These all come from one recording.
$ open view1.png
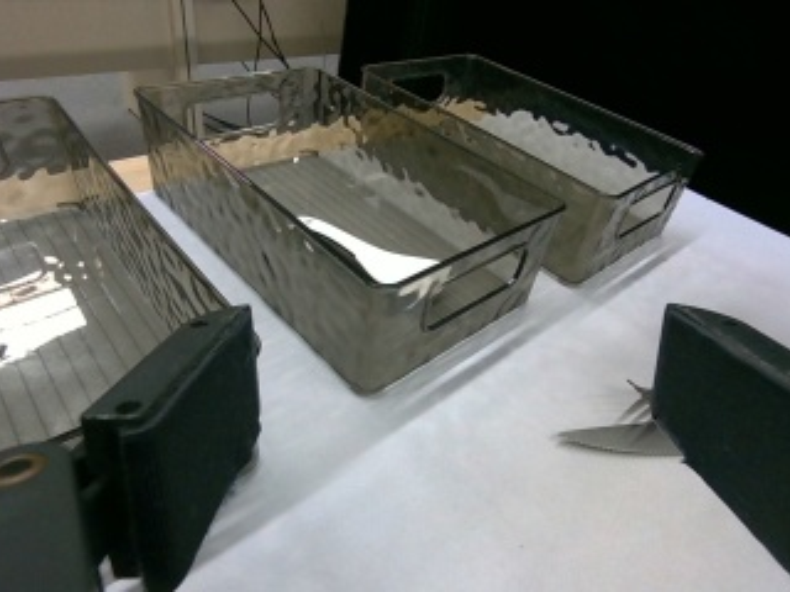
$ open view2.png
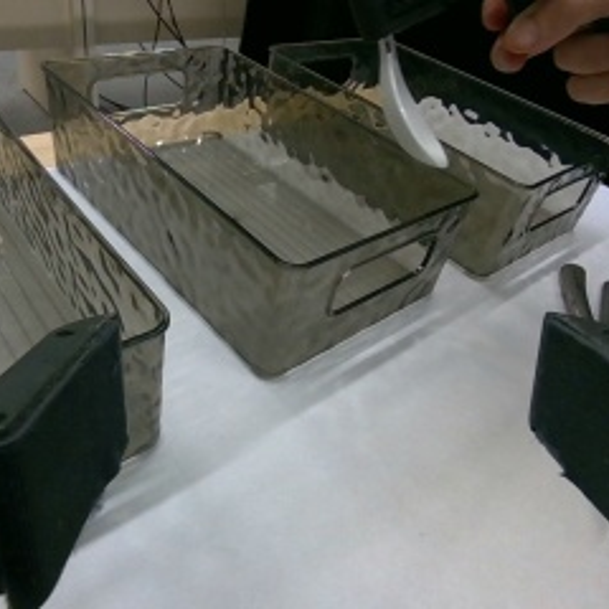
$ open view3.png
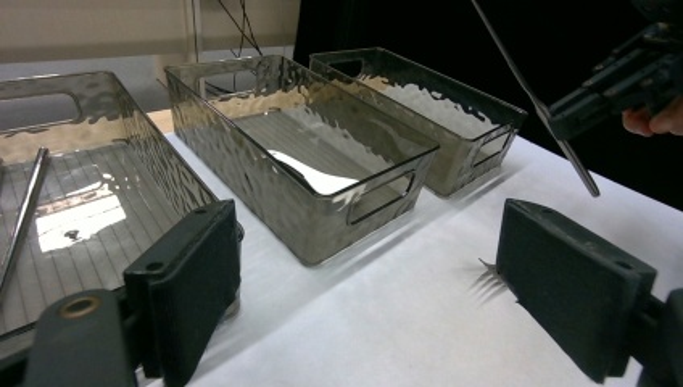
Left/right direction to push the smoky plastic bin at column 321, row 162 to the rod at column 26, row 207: left.
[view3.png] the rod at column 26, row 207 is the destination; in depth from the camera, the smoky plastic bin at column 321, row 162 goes closer
